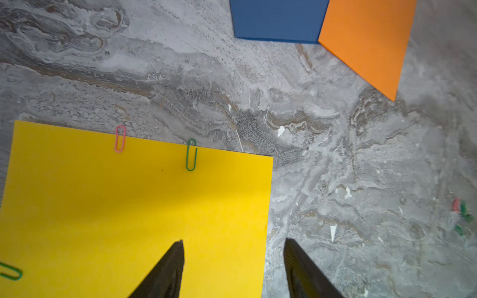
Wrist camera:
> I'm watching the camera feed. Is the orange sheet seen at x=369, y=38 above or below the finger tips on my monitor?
Above.
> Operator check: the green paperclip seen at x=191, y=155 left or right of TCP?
Left.
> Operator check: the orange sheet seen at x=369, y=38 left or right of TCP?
Right.
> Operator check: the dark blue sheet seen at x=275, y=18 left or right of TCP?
Right.
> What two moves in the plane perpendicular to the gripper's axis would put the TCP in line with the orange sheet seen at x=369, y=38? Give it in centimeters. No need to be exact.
Right by 19 cm, up by 11 cm.
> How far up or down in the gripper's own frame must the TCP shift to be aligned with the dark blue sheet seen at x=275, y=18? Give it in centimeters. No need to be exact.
Up by 13 cm.
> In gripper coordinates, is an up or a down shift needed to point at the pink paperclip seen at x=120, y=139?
Up.
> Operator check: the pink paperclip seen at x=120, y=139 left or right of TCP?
Left.
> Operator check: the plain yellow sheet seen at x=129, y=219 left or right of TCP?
Left.
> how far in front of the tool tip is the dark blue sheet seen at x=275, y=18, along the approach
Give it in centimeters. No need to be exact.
17 cm.
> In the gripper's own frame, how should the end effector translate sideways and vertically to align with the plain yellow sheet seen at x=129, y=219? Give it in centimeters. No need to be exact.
Left by 9 cm, down by 2 cm.
